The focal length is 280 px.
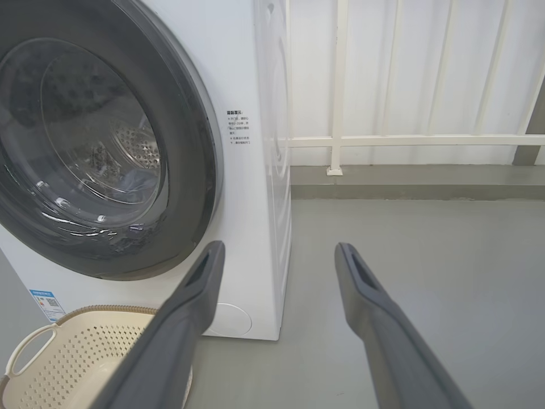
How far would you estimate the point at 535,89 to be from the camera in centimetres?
106.6

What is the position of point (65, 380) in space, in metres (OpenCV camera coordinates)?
(-0.402, 0.343, 0.519)

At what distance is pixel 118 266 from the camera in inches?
19.03

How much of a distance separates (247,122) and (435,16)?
104.7cm

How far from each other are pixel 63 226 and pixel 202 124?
349mm

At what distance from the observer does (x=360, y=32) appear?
1024 millimetres

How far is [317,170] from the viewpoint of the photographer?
4.202 ft

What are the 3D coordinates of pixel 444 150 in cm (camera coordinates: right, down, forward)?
(78.6, -24.5, 126.1)

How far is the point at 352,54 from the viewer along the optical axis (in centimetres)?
106.1

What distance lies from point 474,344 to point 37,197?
90.1 centimetres

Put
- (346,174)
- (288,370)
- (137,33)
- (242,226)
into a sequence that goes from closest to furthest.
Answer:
(137,33) → (242,226) → (288,370) → (346,174)

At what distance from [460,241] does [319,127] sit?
673mm

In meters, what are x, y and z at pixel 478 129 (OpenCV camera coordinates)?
(0.858, -0.311, 1.137)

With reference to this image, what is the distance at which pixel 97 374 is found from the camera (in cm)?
56.5

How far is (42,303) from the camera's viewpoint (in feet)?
2.06

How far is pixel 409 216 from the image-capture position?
1069 millimetres

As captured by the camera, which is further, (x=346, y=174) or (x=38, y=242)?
(x=346, y=174)

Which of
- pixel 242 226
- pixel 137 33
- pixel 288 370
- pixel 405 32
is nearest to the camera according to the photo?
pixel 137 33

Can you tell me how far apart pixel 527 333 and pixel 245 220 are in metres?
0.66

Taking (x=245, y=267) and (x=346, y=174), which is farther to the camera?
(x=346, y=174)

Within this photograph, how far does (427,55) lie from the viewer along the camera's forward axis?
104.6cm

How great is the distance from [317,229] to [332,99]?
1.745 feet
